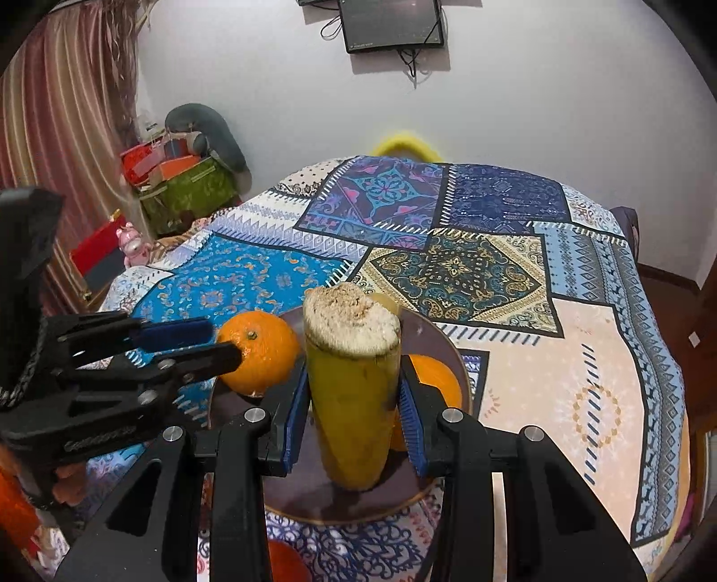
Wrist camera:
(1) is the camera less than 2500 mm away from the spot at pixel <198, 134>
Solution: Yep
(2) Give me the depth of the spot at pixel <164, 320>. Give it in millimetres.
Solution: 280 mm
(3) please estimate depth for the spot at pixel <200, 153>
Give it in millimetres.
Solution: 1218 mm
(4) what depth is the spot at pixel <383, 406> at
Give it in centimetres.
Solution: 9.6 cm
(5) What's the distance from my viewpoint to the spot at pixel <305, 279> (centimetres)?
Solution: 33.2 cm
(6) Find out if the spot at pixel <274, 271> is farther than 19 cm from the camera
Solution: Yep
